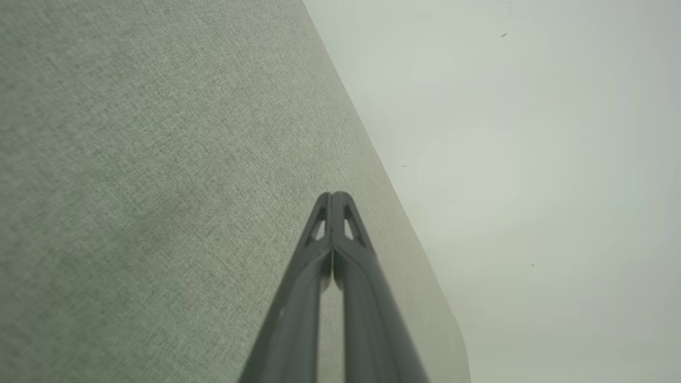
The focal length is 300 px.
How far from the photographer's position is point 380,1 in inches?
19.95

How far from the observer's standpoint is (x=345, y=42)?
0.54 meters

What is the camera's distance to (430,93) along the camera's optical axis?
55.3cm

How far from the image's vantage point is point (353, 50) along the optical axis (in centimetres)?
54.9

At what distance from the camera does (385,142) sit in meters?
0.60

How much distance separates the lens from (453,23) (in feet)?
1.64

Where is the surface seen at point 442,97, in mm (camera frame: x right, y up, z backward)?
(186, 171, -543)

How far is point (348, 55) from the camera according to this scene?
0.55 metres

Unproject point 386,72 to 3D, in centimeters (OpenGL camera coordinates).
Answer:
(8.7, 22.5, -56.0)

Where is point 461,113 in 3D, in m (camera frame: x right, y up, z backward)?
(0.214, 0.139, -0.532)

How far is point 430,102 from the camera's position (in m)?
0.55

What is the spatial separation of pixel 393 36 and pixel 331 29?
0.365 ft

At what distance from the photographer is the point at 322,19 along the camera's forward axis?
527 millimetres
